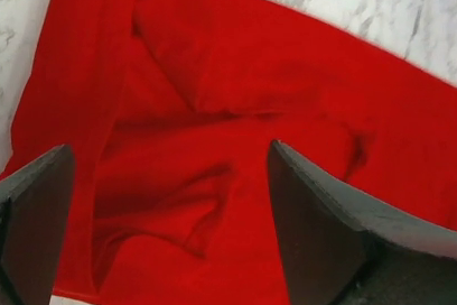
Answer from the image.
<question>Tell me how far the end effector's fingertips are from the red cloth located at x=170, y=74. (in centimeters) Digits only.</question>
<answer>15.6</answer>
